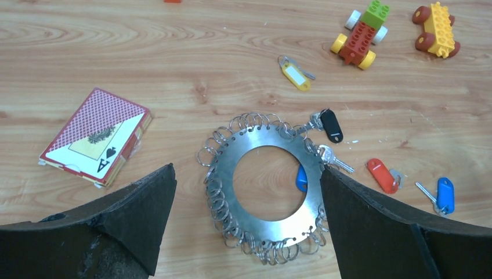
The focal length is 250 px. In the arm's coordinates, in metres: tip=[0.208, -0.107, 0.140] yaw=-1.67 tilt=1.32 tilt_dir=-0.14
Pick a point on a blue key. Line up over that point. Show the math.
Blue key: pixel (445, 201)
Going straight down, the gripper lands at: (227, 207)
Error right in the picture: about 0.275 m
Error up in the picture: about 0.017 m
Picture right, in the arm's axes = (cos(yaw), sin(yaw)) = (cos(-1.67), sin(-1.67)) = (-0.099, -0.995)
Picture up, in the arm's axes = (-sin(yaw), cos(yaw)) = (0.995, -0.099)
Move = error right * picture right + error up * picture up = 0.275 * (-0.099, -0.995) + 0.017 * (0.995, -0.099) = (-0.010, -0.275) m
Goal = tip + move = (0.208, -0.107) + (-0.010, -0.275) = (0.198, -0.382) m
Length of the move = sqrt((-0.010)^2 + (-0.275)^2) = 0.275 m
Already lined up (within 0.02 m)? 0.275 >= 0.02, so no
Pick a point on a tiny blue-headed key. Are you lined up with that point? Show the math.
Tiny blue-headed key: pixel (301, 179)
Going straight down, the gripper lands at: (227, 207)
Error right in the picture: about 0.084 m
Error up in the picture: about 0.035 m
Picture right, in the arm's axes = (cos(yaw), sin(yaw)) = (cos(-1.67), sin(-1.67)) = (-0.099, -0.995)
Picture up, in the arm's axes = (-sin(yaw), cos(yaw)) = (0.995, -0.099)
Move = error right * picture right + error up * picture up = 0.084 * (-0.099, -0.995) + 0.035 * (0.995, -0.099) = (0.027, -0.087) m
Goal = tip + move = (0.208, -0.107) + (0.027, -0.087) = (0.235, -0.194) m
Length of the move = sqrt(0.027^2 + (-0.087)^2) = 0.091 m
Lined up (within 0.02 m)? 0.091 >= 0.02, so no
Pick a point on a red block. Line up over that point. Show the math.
Red block: pixel (354, 50)
Going straight down, the gripper lands at: (227, 207)
Error right in the picture: about 0.166 m
Error up in the picture: about 0.219 m
Picture right, in the arm's axes = (cos(yaw), sin(yaw)) = (cos(-1.67), sin(-1.67)) = (-0.099, -0.995)
Picture up, in the arm's axes = (-sin(yaw), cos(yaw)) = (0.995, -0.099)
Move = error right * picture right + error up * picture up = 0.166 * (-0.099, -0.995) + 0.219 * (0.995, -0.099) = (0.201, -0.187) m
Goal = tip + move = (0.208, -0.107) + (0.201, -0.187) = (0.409, -0.294) m
Length of the move = sqrt(0.201^2 + (-0.187)^2) = 0.275 m
Already lined up (within 0.02 m)? 0.275 >= 0.02, so no
